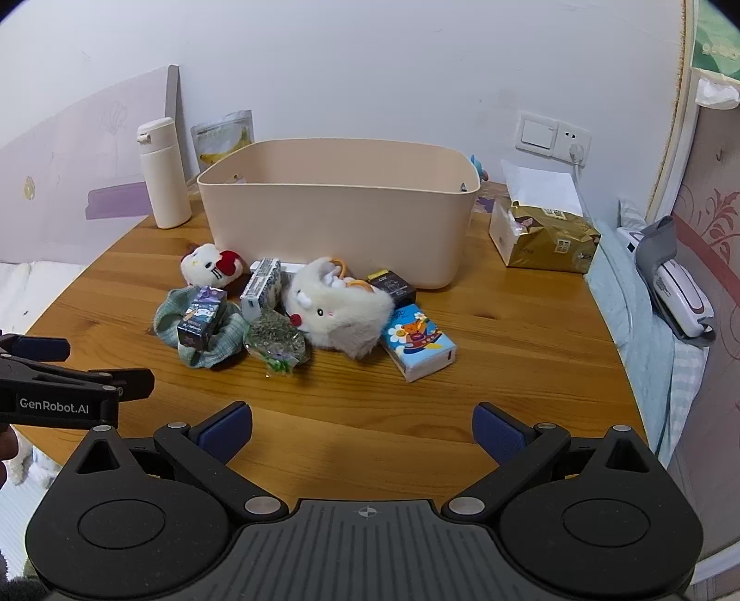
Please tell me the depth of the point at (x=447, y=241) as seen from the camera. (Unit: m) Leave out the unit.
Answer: 0.317
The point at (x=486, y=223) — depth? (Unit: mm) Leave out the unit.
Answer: 516
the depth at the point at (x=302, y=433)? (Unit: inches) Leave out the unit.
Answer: 9.4
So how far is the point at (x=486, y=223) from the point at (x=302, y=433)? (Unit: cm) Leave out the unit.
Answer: 43.5
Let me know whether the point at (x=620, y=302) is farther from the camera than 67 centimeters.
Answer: no
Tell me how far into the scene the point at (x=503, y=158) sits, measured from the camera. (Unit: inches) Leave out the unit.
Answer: 25.8
